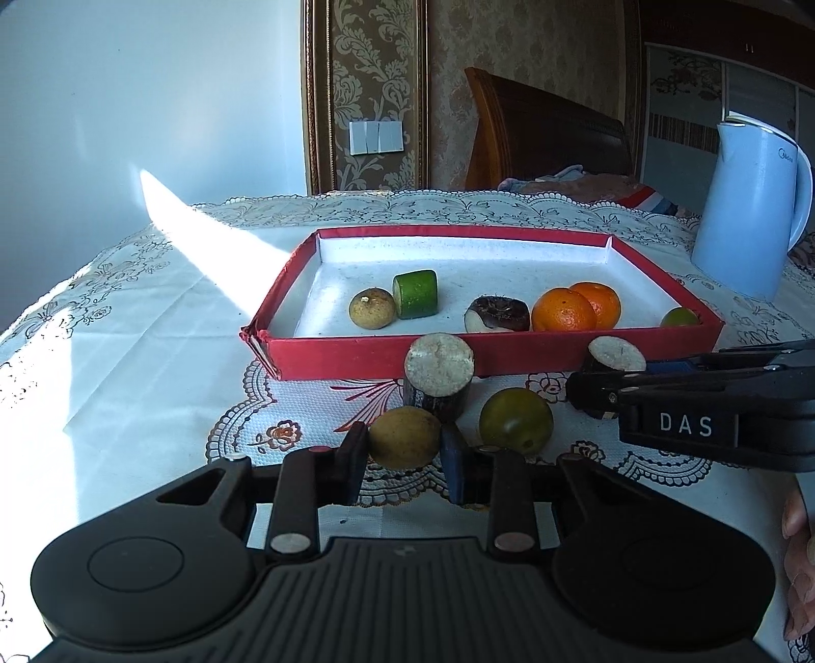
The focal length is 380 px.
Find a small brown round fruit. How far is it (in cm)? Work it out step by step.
Location: (372, 309)
Opposite edges: (349, 316), (394, 302)
Size in pixels = sqrt((394 - 349)**2 + (316 - 302)**2) = 47 px
Actual size ~ 3.0 cm
Depth = focal length * actual size / size in pixels = 380 * 3.0 / 47 = 24.3 cm
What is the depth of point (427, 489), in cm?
15.4
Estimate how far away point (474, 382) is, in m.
0.212
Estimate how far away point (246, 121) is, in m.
0.721
